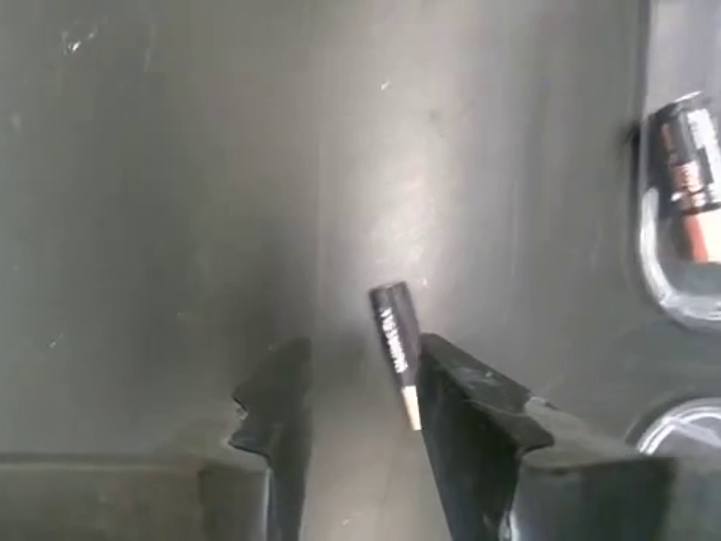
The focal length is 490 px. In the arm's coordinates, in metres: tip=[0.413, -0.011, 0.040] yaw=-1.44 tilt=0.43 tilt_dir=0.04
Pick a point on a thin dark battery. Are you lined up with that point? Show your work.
Thin dark battery: pixel (395, 353)
Spot straight below the gripper: (344, 342)
Offset right in the image ≈ 0.016 m
Offset up in the image ≈ -0.004 m
Image right, in the arm's axes = (cos(yaw), sin(yaw)) = (cos(-1.44), sin(-1.44)) = (0.130, -0.991)
Image up, in the arm's axes = (-sin(yaw), cos(yaw)) = (0.991, 0.130)
Move = offset right × image right + offset up × image up = 0.016 × (0.130, -0.991) + (-0.004) × (0.991, 0.130) = (-0.002, -0.016) m
New position = tip + move = (0.413, -0.011) + (-0.002, -0.016) = (0.411, -0.027) m
Length of the move = √((-0.002)² + (-0.016)²) = 0.016 m
Lined up (within 0.02 m)? 0.016 < 0.02, so yes
